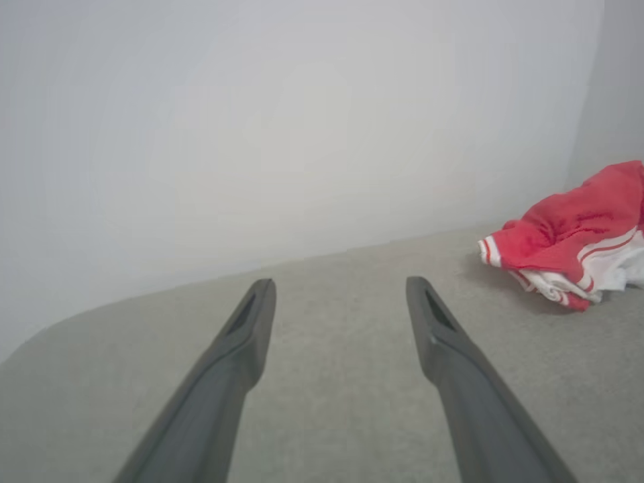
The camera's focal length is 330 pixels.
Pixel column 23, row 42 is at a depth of 38.4 cm.
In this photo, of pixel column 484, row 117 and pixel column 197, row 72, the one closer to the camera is pixel column 197, row 72.
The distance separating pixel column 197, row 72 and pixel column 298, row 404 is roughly 43.2 cm.
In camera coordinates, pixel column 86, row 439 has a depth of 23.4 cm.
